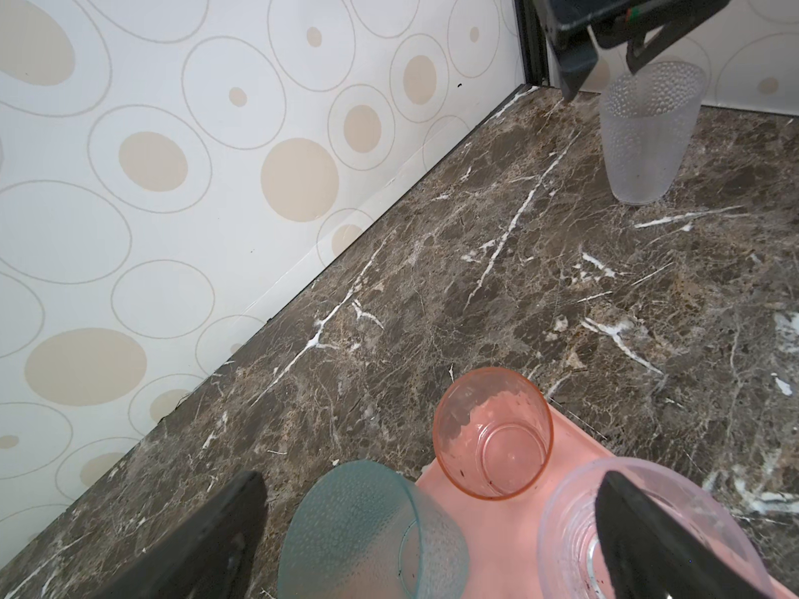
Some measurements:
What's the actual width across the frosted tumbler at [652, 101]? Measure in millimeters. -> 77mm.
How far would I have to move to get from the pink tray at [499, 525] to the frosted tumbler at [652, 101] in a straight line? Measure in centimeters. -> 35.6cm.
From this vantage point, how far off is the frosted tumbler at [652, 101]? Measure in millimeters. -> 301mm.
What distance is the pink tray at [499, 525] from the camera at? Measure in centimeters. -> 24.1cm.
